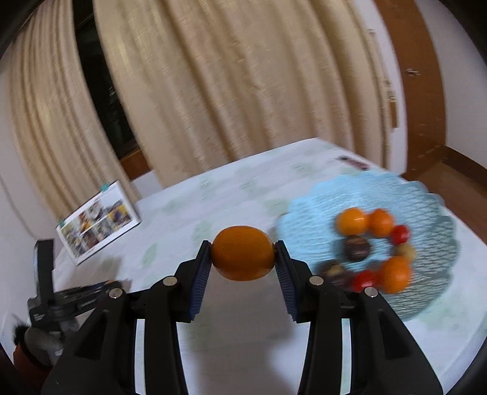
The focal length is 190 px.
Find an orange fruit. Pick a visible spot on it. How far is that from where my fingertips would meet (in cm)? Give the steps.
Where the fingertips would meet: pixel (243, 250), depth: about 12.9 cm
Orange fruit: pixel (243, 253), depth: about 10.6 cm
Ahead = object depth - fingertip depth = 10.6 - 12.9 = -2.3 cm
Right of the fingertips: about 0.0 cm
Down from the fingertips: about -0.5 cm
Total distance = sqrt(ahead^2 + right^2 + down^2) = sqrt((-2.3)^2 + 0.0^2 + (-0.5)^2) = 2.4 cm
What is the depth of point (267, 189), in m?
0.402
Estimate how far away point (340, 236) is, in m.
0.224
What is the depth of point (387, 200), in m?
0.207
